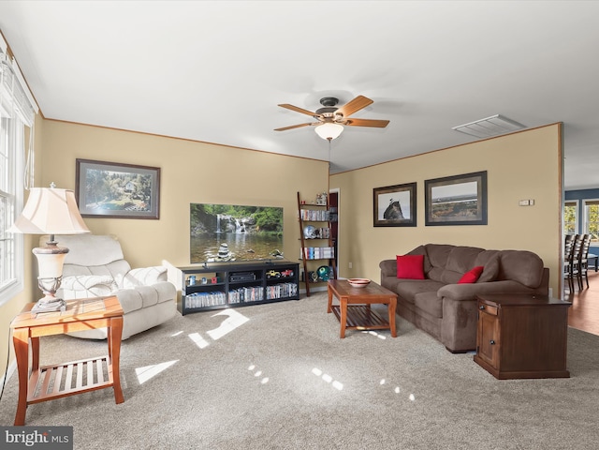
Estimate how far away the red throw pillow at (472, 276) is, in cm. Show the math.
Edge pixels: (458, 283), (483, 267)
Actual size ≈ 32.7 cm
Apparent size = √((483 − 458)² + (283 − 267)²) = 30 px
Focal length ≈ 320 px
Distance from the camera = focal length × actual size ÷ apparent size = 320 × 32.7 ÷ 30 = 348.8 cm
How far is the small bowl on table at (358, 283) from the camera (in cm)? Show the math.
Edge pixels: (348, 282), (371, 282)
Actual size ≈ 27.0 cm
Apparent size = 371 − 348 = 23 px
Distance from the camera = focal length × actual size ÷ apparent size = 320 × 27.0 ÷ 23 = 375.7 cm
